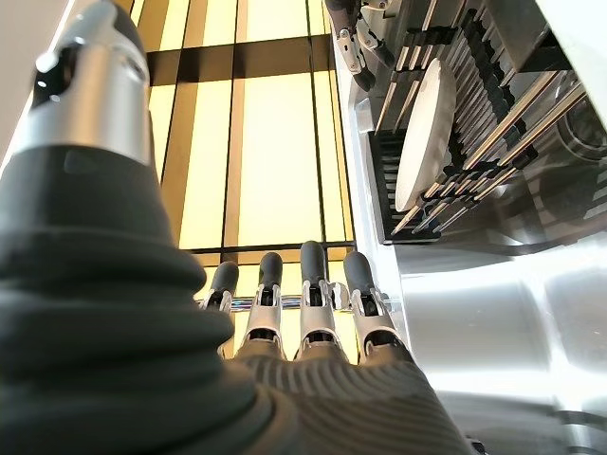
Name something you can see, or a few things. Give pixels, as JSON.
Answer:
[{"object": "plate", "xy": [422, 142]}]

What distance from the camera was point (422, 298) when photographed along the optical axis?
0.380 metres

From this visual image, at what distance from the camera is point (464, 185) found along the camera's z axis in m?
0.305

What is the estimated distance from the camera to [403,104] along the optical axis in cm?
46.9

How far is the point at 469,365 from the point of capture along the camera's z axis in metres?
0.345

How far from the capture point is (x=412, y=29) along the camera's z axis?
361 millimetres

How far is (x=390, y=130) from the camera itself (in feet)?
1.617

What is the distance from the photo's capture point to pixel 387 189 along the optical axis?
0.450 metres

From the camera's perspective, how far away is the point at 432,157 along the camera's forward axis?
0.999 ft
